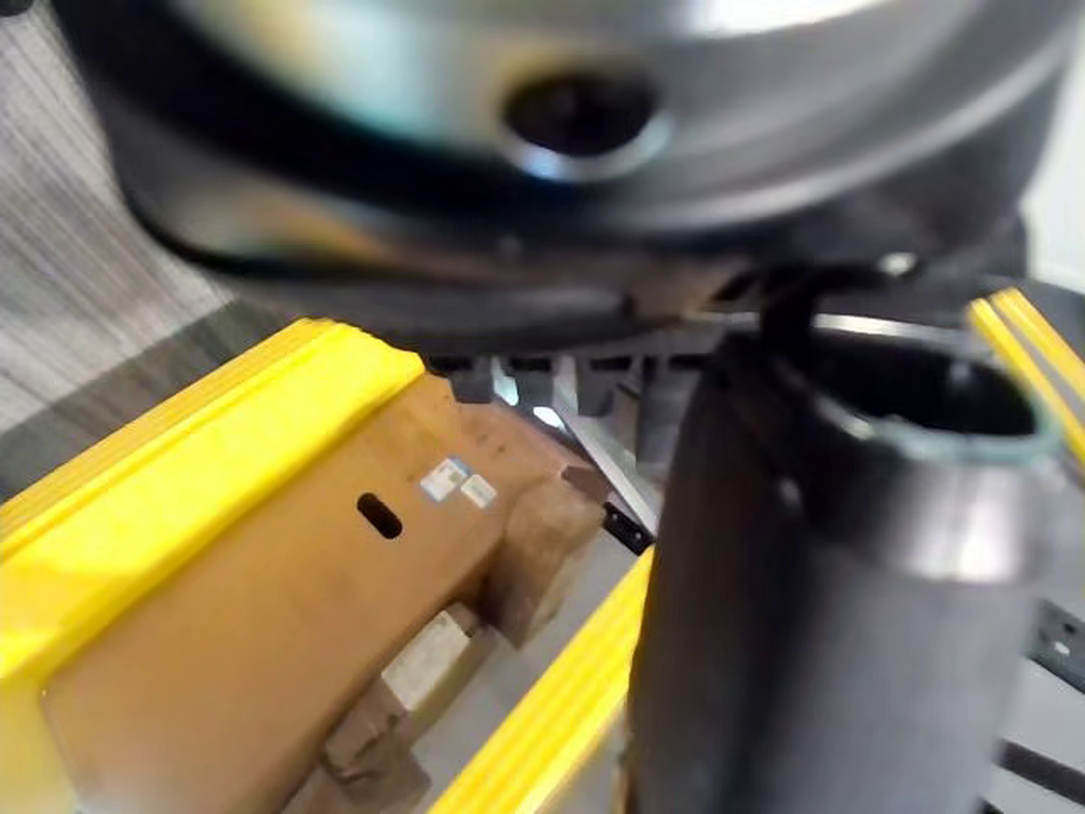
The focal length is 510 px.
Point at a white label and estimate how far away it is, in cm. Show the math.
Position in the image: (450, 473)
Edge pixels: (428, 494), (460, 462)
Apparent size = sqrt((460 - 428)^2 + (494 - 462)^2) = 45 px
Physical size ≈ 5.7 cm
Depth = focal length * physical size / apparent size = 510 * 5.7 / 45 = 64.6 cm
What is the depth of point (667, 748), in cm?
6.2
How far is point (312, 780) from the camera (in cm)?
53.8
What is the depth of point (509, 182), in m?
0.044
